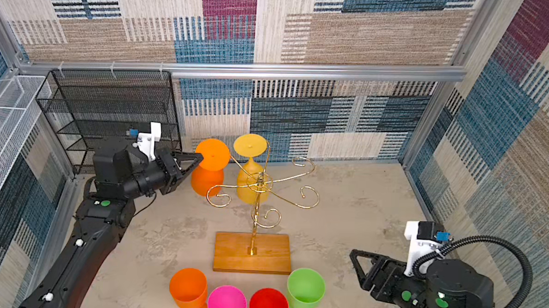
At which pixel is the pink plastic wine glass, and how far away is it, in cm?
(227, 304), 81.7 cm
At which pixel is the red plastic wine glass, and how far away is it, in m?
(268, 307), 0.780 m
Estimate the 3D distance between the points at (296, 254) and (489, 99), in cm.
62.8
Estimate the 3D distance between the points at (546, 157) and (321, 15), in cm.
58.5
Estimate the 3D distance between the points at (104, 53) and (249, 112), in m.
0.457
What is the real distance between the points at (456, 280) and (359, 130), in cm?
82.6
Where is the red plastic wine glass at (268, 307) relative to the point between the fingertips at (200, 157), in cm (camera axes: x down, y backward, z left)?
33.0, -3.1, -14.9
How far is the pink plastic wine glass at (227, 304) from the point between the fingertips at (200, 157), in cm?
34.7
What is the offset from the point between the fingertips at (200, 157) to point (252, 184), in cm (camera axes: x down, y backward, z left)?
5.9, -0.4, -11.0
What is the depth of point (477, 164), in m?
0.926
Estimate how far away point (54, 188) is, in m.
1.177
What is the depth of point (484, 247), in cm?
91.4
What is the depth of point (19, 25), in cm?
88.0
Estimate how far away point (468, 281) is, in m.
0.436
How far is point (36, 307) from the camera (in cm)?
44.4
